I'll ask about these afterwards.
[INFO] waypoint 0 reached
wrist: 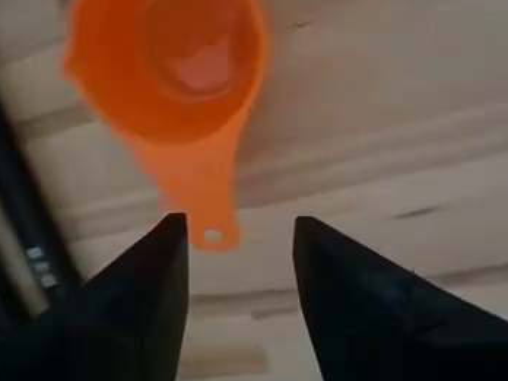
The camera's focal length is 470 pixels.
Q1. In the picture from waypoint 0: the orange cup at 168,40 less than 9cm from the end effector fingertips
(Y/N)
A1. N

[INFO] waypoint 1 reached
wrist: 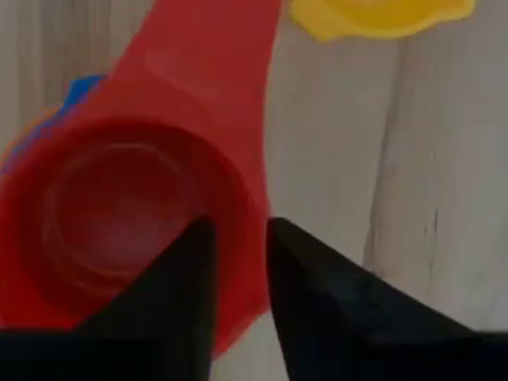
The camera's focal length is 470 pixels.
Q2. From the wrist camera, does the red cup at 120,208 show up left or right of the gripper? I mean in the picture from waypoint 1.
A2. left

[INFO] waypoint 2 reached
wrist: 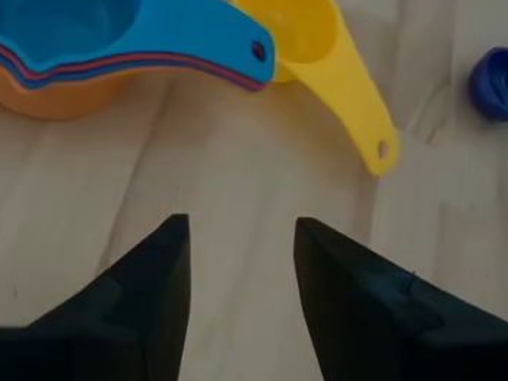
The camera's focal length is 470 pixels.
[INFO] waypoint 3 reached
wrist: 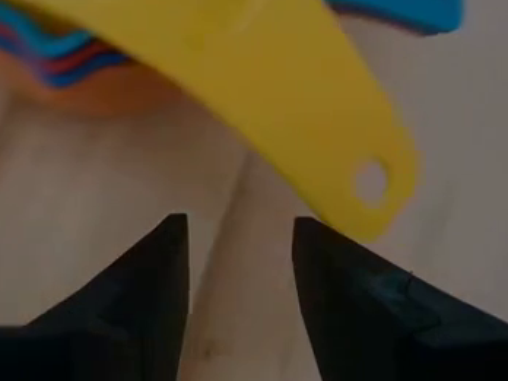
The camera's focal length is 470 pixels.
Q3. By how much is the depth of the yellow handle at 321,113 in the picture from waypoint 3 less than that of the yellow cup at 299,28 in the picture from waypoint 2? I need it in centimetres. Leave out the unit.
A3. 18.7

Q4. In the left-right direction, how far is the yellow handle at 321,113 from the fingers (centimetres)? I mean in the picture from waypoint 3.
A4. 1.3 right

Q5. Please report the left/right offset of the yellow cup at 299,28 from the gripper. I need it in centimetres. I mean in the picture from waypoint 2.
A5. 4.5 right

